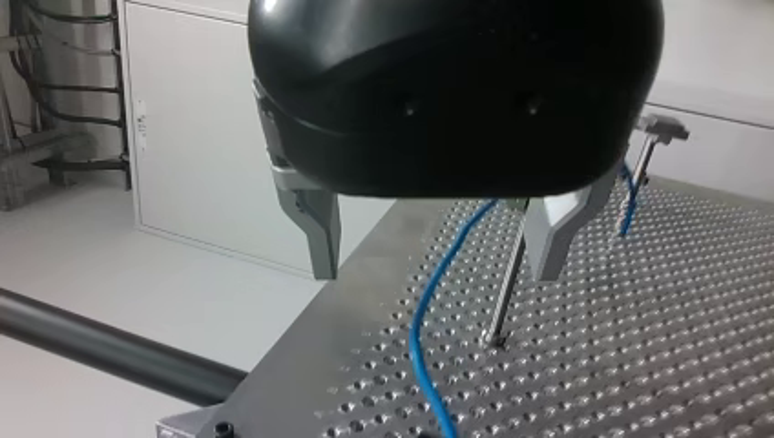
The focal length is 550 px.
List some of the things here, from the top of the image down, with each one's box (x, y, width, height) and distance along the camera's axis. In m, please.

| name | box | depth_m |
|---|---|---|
| black cable | [18, 0, 99, 24] | 1.747 |
| white cabinet | [124, 4, 267, 270] | 1.630 |
| thin metal rod | [632, 135, 27, 60] | 0.671 |
| black pipe | [33, 157, 95, 15] | 1.909 |
| thin metal rod | [484, 223, 42, 124] | 0.391 |
| black pipe | [0, 288, 246, 119] | 0.362 |

